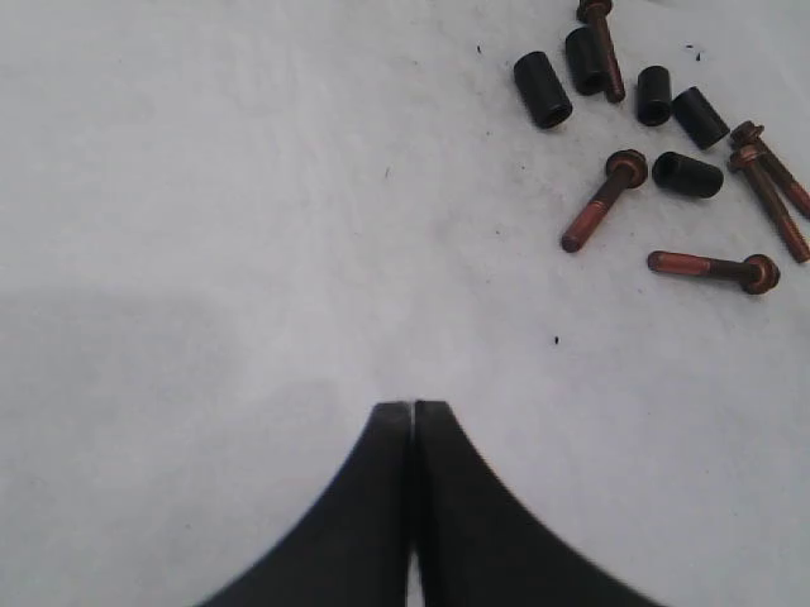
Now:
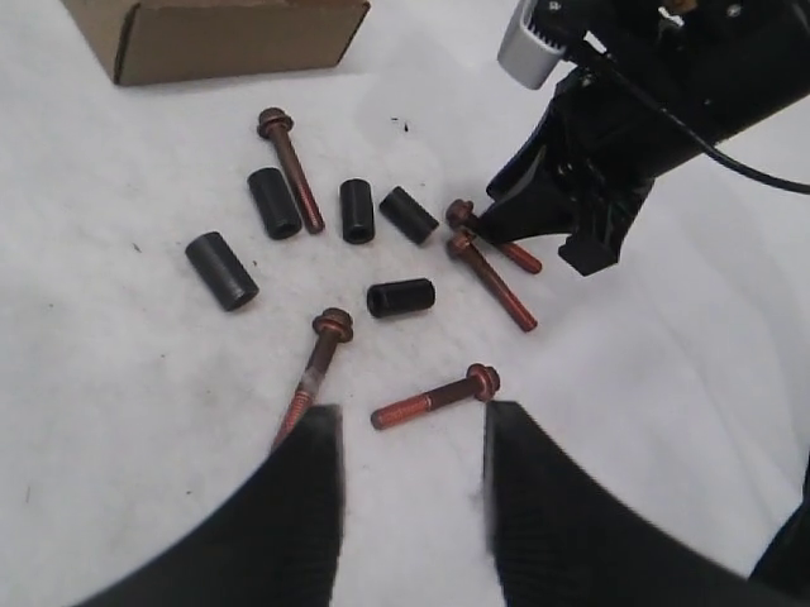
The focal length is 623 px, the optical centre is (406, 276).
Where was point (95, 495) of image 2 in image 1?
[429, 201]
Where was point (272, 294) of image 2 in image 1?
[573, 131]
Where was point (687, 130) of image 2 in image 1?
moved
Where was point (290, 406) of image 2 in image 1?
[582, 212]
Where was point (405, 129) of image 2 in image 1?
[697, 58]
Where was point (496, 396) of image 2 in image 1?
[767, 294]
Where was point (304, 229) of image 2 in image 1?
[604, 95]
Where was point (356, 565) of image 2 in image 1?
[625, 361]
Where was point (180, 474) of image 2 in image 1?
[491, 219]
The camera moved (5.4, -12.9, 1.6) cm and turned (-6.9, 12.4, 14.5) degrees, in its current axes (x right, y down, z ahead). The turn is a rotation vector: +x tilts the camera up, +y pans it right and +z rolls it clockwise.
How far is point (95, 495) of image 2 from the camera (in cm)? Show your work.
In image 1: (429, 201)
Lens distortion: small
With the camera's turn undone = (429, 201) rotated by (6.9, -12.4, -14.5) degrees = (263, 136)
Parallax in y = 136 - 495 = -359 px
Pixels from centre = 136 - 276 = -140 px
Depth = (focal length · move down - pixels from centre · move ahead) / parallax = (623 · (-12.9) - (-140) · 1.6) / (-359) = (-8036.7 - (-224)) / (-359) = -7812.7 / (-359) = 21.8 cm
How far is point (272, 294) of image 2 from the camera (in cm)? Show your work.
In image 1: (573, 131)
Lens distortion: small
With the camera's turn undone = (573, 131) rotated by (6.9, -12.4, -14.5) degrees = (388, 34)
Parallax in y = 34 - 294 = -260 px
Pixels from centre = 34 - 276 = -242 px
Depth = (focal length · move down - pixels from centre · move ahead) / parallax = (623 · (-12.9) - (-242) · 1.6) / (-260) = (-8036.7 - (-387.2)) / (-260) = -7649.5 / (-260) = 29.4 cm
